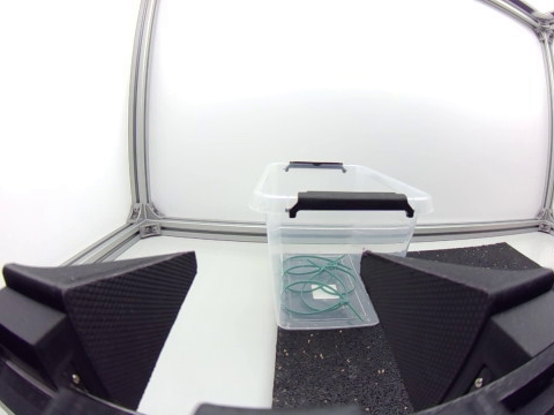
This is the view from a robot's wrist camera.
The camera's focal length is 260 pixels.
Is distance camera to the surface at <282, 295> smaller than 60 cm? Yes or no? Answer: yes
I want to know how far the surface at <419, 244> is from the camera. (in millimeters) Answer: 574 mm
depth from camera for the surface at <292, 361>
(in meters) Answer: 0.252 m
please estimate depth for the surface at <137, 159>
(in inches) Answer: 22.7 in
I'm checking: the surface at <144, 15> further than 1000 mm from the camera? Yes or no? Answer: no
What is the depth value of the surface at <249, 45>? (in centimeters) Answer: 53.5 cm
